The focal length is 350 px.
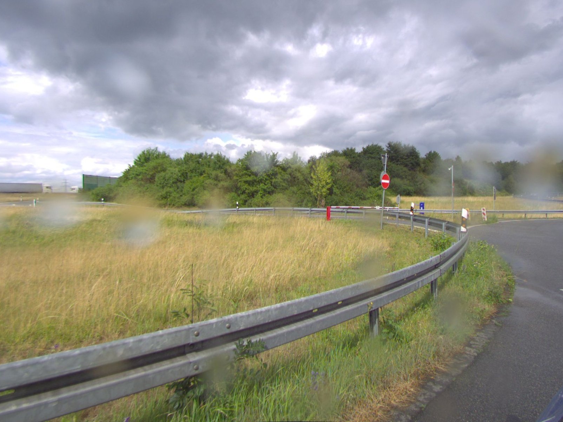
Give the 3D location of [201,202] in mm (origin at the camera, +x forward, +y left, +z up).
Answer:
(52829, 11888, 1225)

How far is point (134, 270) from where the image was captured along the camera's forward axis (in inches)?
344

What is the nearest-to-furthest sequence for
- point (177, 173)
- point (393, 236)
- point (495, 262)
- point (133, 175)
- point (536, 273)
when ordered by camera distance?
1. point (536, 273)
2. point (495, 262)
3. point (393, 236)
4. point (177, 173)
5. point (133, 175)

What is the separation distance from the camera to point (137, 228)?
23.9 m

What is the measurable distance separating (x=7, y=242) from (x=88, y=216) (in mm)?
11267

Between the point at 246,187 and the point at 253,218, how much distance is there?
23.5 metres

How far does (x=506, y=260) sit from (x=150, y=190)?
57.9 m

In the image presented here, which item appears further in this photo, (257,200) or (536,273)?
(257,200)

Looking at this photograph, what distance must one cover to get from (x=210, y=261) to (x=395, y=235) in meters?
8.74

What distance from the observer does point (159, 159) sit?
6554 centimetres

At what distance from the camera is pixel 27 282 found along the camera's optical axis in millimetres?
7674

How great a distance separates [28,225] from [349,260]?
2030 cm

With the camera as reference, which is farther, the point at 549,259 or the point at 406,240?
the point at 406,240

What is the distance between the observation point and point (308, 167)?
52857 millimetres

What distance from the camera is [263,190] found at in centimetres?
5080

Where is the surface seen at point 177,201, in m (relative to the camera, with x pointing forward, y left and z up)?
(55.41, 16.19, 1.49)

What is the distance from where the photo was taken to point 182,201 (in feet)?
184

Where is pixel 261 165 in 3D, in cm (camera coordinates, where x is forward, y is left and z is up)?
(5126, 279, 638)

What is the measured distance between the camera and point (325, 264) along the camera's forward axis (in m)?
8.80

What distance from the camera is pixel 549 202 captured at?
223 ft

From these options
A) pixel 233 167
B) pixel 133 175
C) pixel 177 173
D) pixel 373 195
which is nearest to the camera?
pixel 373 195

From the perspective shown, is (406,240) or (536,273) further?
(406,240)

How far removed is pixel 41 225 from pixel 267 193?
3185cm
